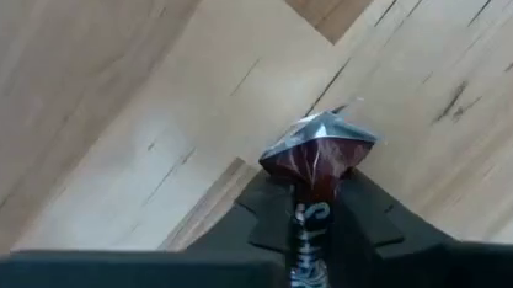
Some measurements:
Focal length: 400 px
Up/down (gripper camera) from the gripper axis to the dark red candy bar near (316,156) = up
